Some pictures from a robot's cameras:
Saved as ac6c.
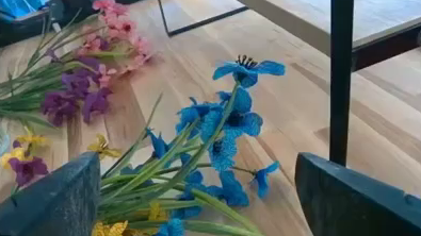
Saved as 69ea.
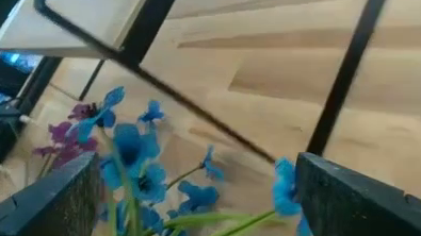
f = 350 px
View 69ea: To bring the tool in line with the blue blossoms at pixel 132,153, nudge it left.
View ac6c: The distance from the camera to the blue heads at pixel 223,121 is 0.205 m.
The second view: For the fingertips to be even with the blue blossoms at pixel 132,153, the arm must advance 0.085 m.
